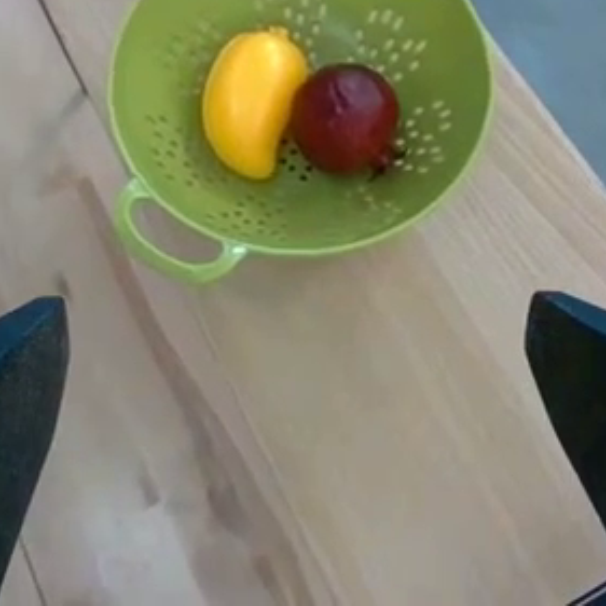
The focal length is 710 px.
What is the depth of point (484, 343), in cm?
30.4
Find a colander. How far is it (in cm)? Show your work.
Location: (296, 87)
Opposite edges: (115, 134), (486, 35)
Apparent span = √((486 - 115)² + (134 - 35)²) = 384 px
Real span ≈ 15.2 cm
Distance = focal length · real span / apparent span = 710 · 15.2 / 384 = 28.1 cm
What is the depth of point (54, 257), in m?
0.48
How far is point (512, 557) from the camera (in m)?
0.27
